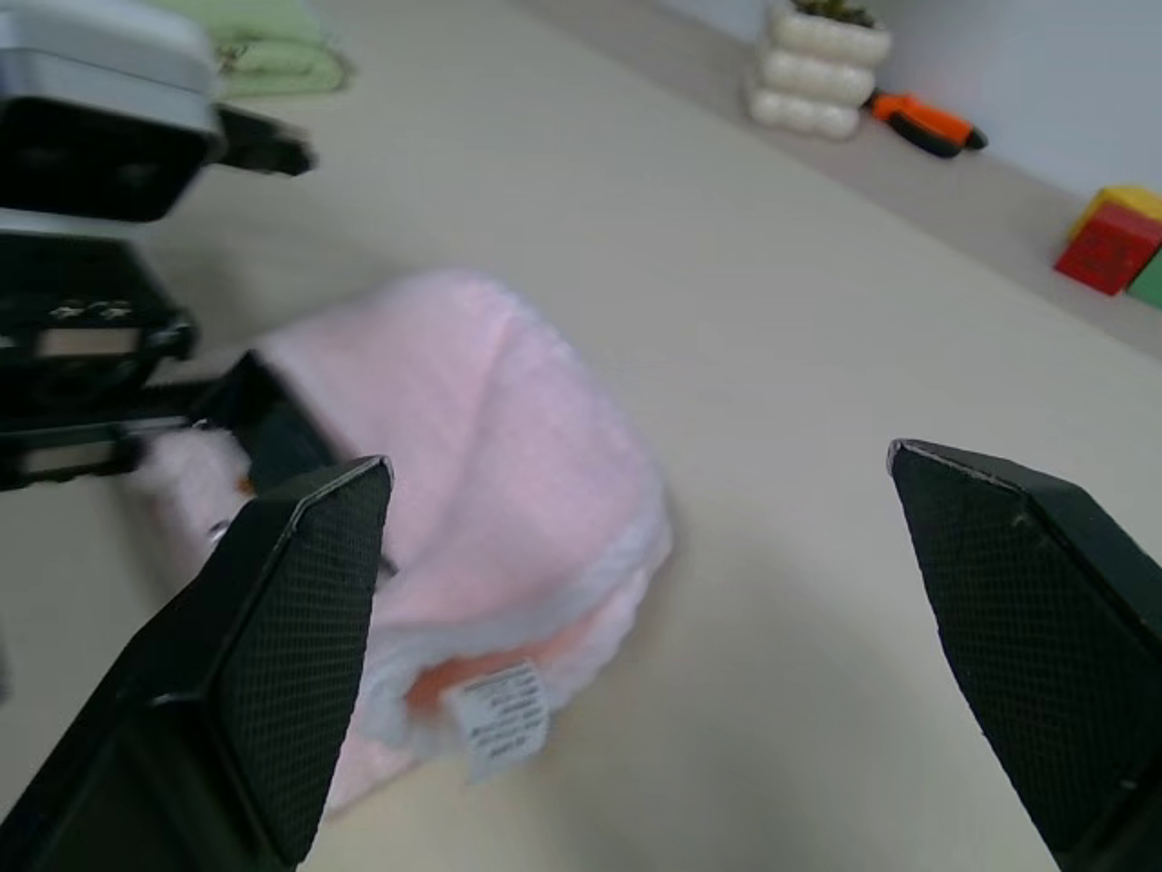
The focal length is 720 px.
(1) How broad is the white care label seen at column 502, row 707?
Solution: Probably around 2.1 centimeters.
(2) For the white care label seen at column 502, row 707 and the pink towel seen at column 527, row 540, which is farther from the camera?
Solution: The pink towel is the farther one.
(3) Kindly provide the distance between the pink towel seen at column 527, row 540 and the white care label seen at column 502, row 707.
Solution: Around 4.9 centimeters, point to point.
